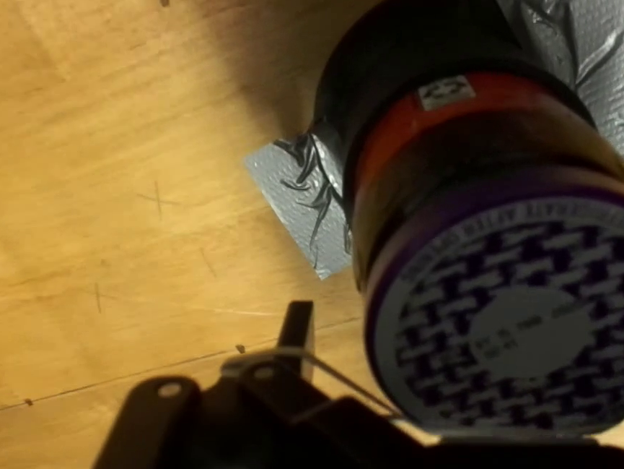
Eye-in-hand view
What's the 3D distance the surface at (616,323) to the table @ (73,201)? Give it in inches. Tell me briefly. I get 9.1 in.
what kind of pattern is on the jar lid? It has a woven, basket-like pattern in dark purple and a pale color.
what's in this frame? A wrist or gripper camera view of a jar with a patterned lid on a wooden surface, with silver tape near it and dark gripper parts at the bottom edge.
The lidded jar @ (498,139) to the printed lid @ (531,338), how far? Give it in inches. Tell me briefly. I'd say 1.6 in.
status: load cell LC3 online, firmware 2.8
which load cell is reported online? Load cell LC3 is online.
